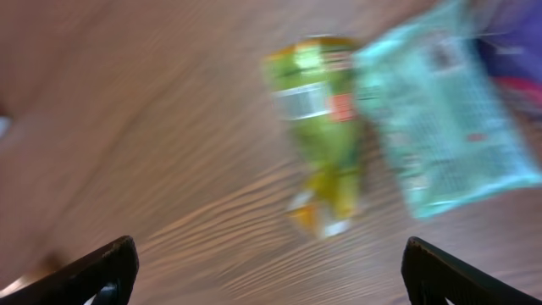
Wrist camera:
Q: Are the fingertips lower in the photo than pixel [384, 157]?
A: yes
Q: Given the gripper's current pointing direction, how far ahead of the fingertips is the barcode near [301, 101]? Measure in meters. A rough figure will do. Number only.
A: 0.10
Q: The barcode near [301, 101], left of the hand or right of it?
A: right
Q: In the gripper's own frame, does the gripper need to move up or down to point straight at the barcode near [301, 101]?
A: up
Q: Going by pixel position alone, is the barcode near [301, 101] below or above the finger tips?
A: above
